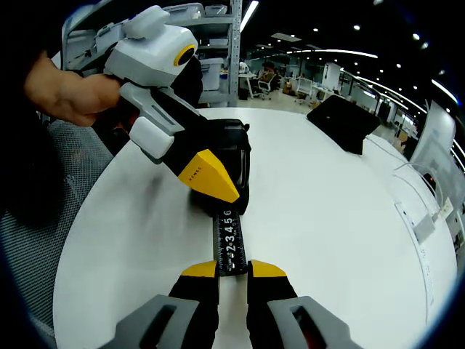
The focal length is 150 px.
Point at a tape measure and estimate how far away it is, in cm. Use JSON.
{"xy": [228, 243], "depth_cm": 12.0}
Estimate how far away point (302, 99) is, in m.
3.80
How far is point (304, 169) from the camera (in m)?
0.24
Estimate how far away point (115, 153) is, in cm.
27.4
